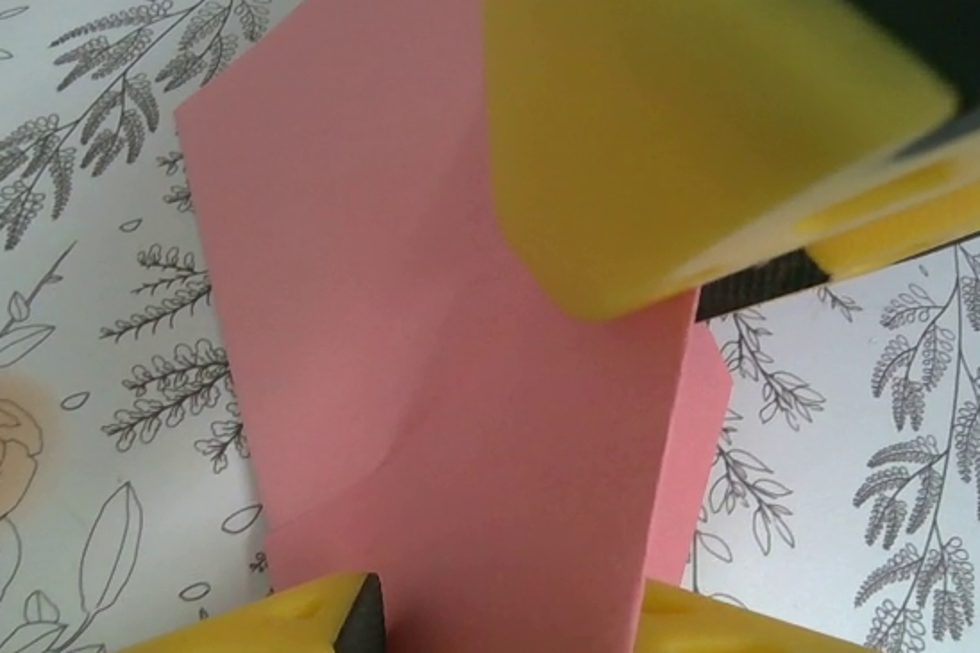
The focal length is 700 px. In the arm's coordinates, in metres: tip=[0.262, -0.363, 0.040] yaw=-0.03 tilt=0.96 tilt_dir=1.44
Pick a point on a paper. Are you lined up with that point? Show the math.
Paper: at (473, 444)
Where the gripper would land, going straight down: (479, 601)
Error right in the picture: about -0.001 m
Error up in the picture: about 0.020 m
Picture right, in the arm's axes = (cos(yaw), sin(yaw)) = (cos(-0.03), sin(-0.03)) = (1.000, -0.030)
Picture up, in the arm's axes = (-sin(yaw), cos(yaw)) = (0.030, 1.000)
Move = error right * picture right + error up * picture up = -0.001 * (1.000, -0.030) + 0.020 * (0.030, 1.000) = (0.000, 0.020) m
Goal = tip + move = (0.262, -0.363) + (0.000, 0.020) = (0.262, -0.343) m
Distance to move = sqrt(0.000^2 + 0.020^2) = 0.02000 m
Lined up (within 0.02 m)? 0.02000 >= 0.02, so no
